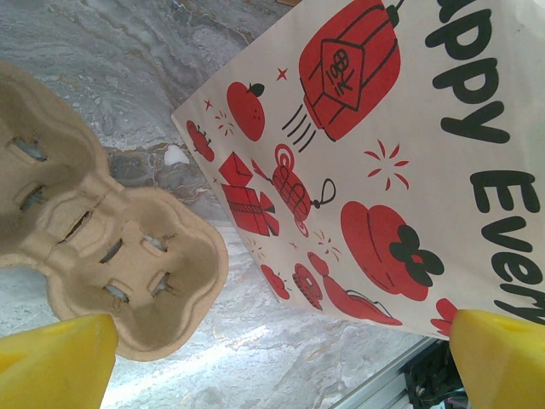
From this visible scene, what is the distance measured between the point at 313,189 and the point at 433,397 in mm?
407

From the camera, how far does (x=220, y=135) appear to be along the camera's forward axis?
25.3 cm

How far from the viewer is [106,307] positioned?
0.720 ft

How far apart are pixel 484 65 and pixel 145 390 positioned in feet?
0.987

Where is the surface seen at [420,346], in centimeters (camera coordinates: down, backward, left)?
(19.9, -46.6, -20.2)

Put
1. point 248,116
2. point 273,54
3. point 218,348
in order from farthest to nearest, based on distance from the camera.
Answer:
point 218,348, point 248,116, point 273,54

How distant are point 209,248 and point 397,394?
1.130 ft

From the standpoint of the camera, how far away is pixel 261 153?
22.8cm

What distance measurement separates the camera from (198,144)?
0.925ft

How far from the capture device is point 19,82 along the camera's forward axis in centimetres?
19.3

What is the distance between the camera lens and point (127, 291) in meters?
0.253

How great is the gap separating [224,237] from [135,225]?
8.1 centimetres

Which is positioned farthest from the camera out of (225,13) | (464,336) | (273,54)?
(225,13)

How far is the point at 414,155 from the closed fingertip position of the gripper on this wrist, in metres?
0.099

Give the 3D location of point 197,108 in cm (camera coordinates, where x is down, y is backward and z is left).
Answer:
(-7.4, -25.6, 6.0)

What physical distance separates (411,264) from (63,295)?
20.1 cm

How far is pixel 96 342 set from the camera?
0.278 feet

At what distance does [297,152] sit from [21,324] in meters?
0.216

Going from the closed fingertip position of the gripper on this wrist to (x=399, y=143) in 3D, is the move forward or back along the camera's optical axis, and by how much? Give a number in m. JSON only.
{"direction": "forward", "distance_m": 0.057}

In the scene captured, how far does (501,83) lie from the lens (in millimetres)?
113

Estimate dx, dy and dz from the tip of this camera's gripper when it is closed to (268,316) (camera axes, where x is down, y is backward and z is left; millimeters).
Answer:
(75, -238, 9)

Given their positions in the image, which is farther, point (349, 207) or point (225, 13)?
point (225, 13)

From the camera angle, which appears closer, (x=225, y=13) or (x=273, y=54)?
(x=273, y=54)

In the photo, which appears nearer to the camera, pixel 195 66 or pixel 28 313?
pixel 28 313

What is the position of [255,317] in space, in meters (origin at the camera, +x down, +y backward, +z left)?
(0.109, -0.323, 0.020)

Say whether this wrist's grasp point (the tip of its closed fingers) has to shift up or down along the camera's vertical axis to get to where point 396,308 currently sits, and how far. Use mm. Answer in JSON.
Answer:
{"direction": "down", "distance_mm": 31}

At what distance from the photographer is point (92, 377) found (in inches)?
3.28
